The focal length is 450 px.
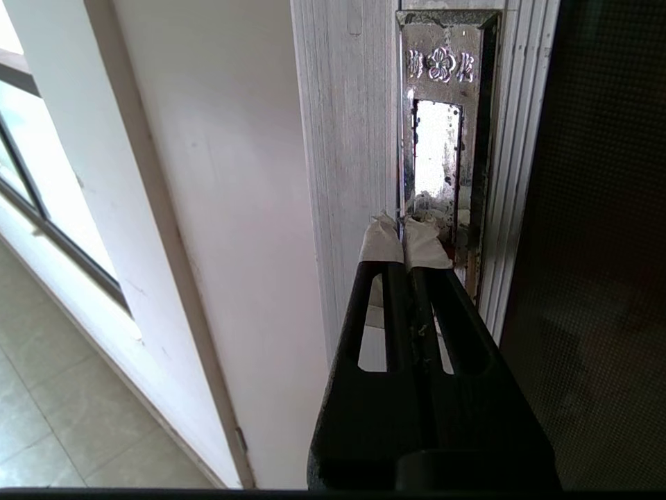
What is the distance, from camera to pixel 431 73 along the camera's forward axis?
4.76 inches

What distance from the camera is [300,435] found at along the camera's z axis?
0.92 m

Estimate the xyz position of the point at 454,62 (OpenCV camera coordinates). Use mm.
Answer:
(32, -49, 116)

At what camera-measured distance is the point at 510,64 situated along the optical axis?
109mm

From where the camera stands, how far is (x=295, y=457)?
1.02 m

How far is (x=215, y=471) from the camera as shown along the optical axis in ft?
5.05

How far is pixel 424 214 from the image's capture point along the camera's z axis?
0.14m

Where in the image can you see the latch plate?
(446, 126)

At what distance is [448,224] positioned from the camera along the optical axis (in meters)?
0.14

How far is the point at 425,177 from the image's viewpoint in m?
0.14
